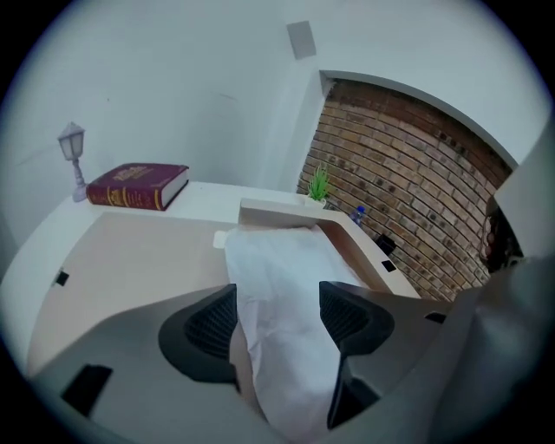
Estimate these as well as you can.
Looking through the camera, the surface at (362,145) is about 59 cm away.
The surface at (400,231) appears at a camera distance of 58 cm.
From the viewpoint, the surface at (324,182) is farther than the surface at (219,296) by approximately 25 cm.
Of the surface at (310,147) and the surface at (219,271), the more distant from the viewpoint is the surface at (310,147).
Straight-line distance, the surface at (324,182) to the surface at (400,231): 64 cm.
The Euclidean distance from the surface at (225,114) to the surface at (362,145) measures 71 cm.
